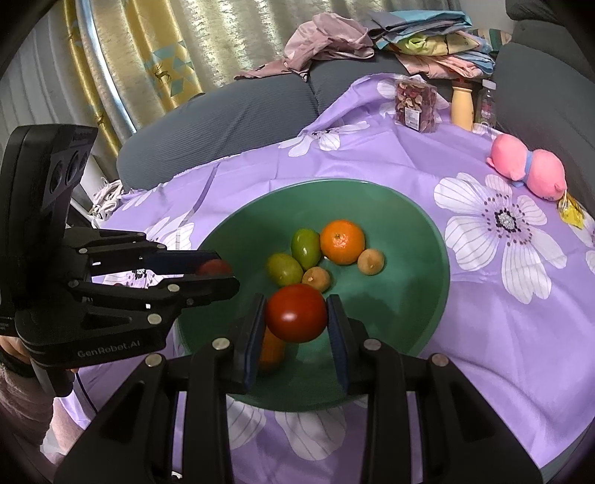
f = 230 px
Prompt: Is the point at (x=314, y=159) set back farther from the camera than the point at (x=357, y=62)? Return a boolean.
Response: False

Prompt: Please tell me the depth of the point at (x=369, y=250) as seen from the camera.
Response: 21.2 cm.

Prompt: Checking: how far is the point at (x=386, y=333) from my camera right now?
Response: 16.8 cm.

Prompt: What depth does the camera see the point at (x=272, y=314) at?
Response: 10.6 cm.

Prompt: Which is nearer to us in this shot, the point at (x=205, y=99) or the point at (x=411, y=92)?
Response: The point at (x=411, y=92).

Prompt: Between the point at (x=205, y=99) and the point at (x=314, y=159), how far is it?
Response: 46.3 cm.

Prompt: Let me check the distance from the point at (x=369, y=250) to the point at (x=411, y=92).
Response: 43.3 cm.

